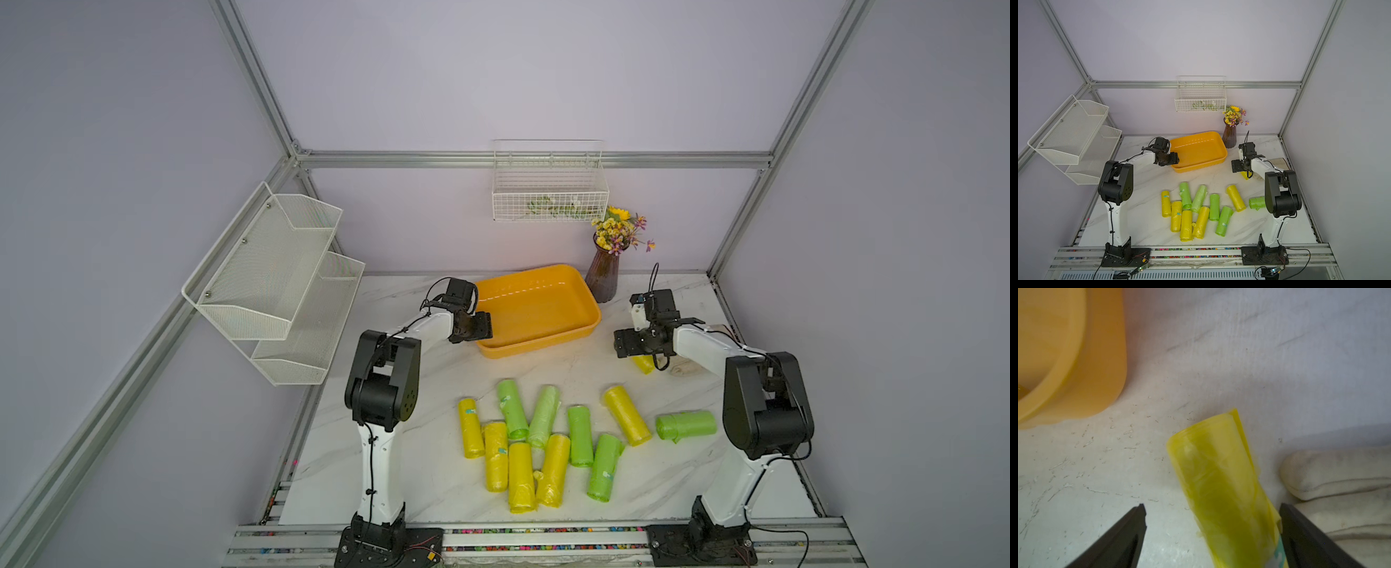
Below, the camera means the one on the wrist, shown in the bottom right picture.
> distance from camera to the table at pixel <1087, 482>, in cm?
About 14.7cm.
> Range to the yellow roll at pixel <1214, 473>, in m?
About 0.094m.
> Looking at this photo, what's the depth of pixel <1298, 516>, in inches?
About 3.2in.
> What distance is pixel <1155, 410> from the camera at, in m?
About 0.147m.
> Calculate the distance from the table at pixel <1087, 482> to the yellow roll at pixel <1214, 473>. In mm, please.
About 126mm.
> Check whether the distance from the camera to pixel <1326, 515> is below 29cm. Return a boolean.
True
